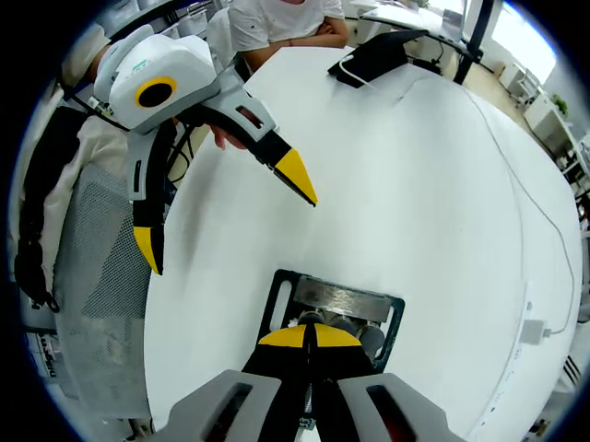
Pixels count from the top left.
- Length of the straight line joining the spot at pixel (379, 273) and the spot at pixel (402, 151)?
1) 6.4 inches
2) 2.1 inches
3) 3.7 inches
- 1
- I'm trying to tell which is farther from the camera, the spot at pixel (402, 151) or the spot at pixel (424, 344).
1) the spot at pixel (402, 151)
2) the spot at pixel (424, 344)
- 1
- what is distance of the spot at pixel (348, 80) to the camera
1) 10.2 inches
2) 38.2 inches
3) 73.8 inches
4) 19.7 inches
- 1
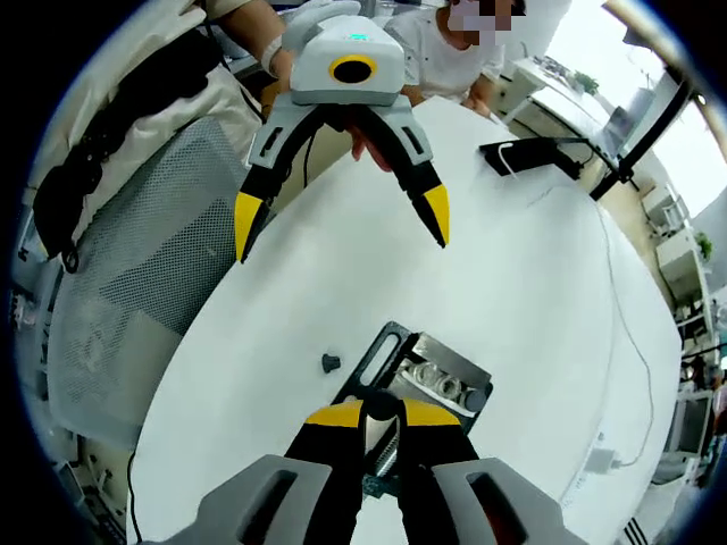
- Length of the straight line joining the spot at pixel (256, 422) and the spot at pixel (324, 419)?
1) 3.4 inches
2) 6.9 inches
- 2
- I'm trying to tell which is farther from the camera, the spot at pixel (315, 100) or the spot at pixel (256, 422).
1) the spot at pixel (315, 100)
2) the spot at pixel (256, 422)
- 2
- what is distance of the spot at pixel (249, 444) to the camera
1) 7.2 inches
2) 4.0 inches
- 1
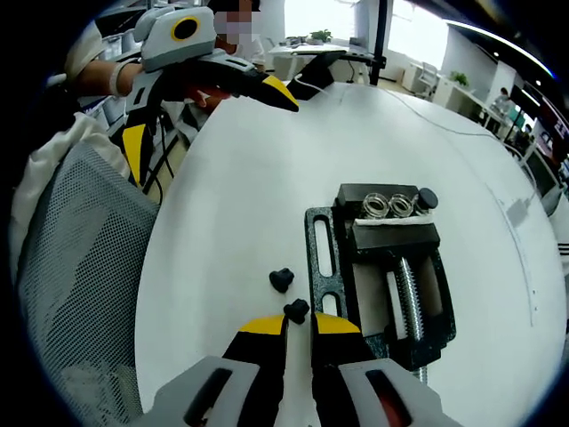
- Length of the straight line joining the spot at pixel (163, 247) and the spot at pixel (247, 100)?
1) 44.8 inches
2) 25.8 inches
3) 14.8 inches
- 3
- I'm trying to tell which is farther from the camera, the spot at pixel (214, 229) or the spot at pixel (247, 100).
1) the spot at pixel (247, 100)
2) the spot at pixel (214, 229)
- 1
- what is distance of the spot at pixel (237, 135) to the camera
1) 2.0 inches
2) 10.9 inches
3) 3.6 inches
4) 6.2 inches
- 2
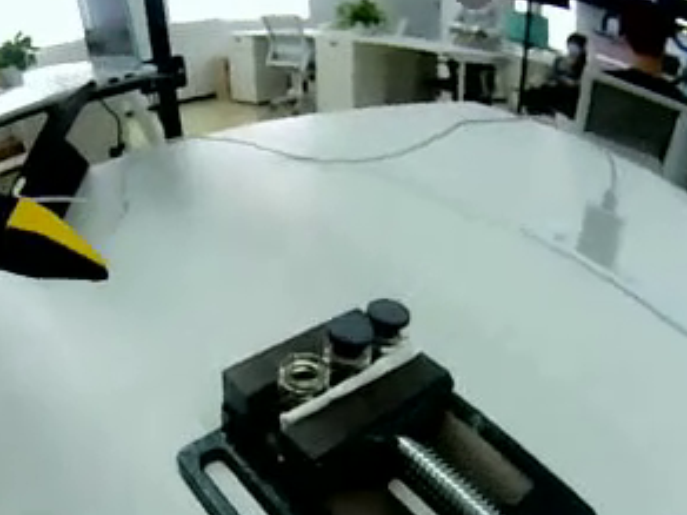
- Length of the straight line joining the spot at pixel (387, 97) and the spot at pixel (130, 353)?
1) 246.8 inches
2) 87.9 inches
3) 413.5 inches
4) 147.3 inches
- 4
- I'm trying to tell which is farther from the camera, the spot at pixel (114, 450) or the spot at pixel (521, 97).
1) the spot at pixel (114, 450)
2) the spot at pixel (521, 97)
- 2
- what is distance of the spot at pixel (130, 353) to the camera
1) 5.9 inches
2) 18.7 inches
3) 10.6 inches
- 3
